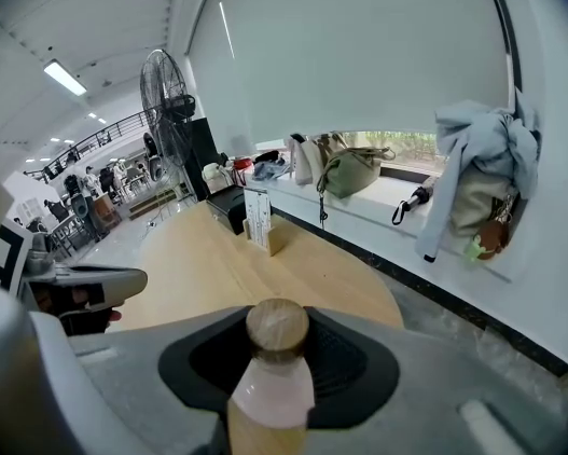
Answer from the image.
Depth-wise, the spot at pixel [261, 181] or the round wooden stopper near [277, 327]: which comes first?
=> round wooden stopper near [277, 327]
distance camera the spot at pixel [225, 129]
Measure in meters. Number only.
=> 1.857
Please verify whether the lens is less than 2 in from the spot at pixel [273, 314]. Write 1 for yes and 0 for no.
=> 0
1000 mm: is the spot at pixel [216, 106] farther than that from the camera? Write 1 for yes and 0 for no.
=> 1
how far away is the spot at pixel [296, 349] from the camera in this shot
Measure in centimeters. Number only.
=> 8.2
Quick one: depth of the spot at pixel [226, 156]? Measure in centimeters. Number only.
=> 220.6
